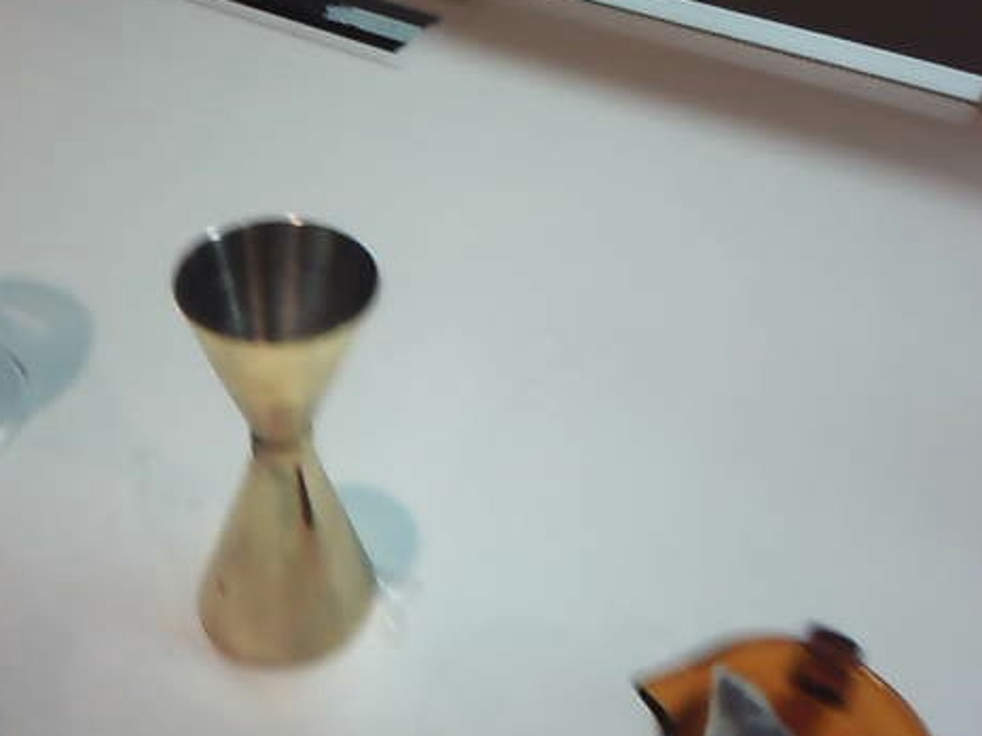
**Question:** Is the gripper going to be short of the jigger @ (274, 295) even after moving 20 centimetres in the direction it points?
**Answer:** No.

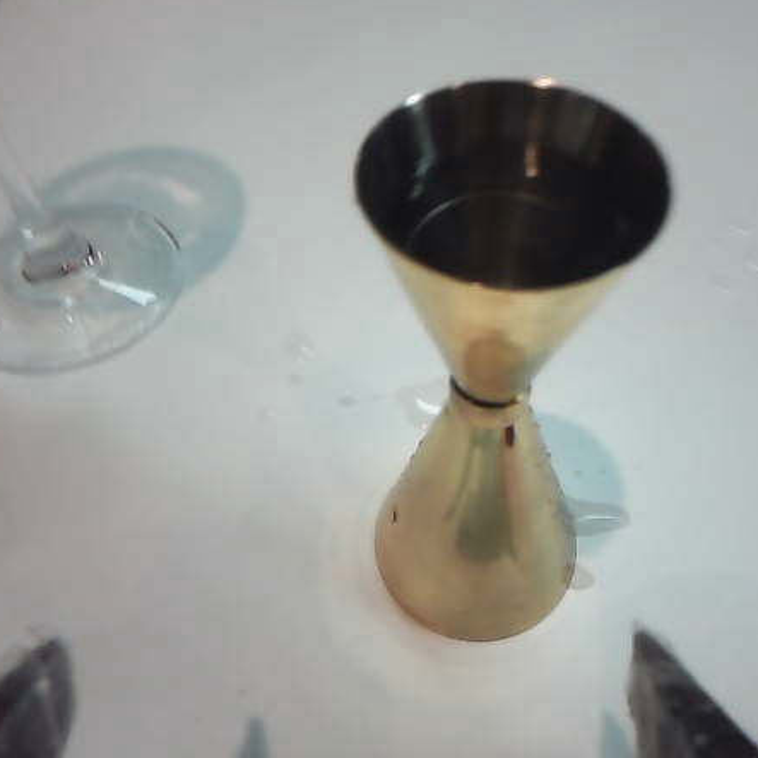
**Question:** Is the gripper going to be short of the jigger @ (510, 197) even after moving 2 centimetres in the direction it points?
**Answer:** Yes.

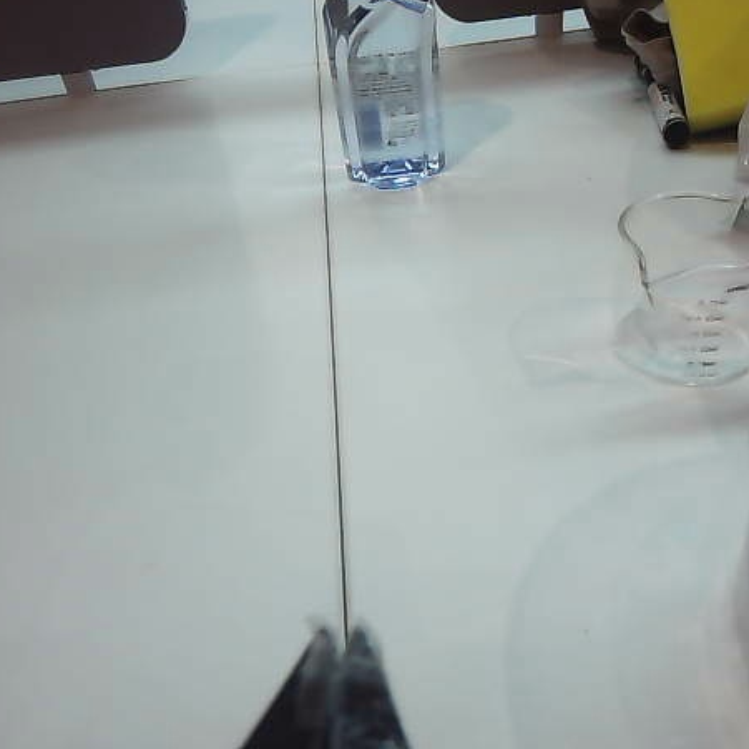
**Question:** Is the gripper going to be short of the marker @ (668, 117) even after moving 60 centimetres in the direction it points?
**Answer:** No.

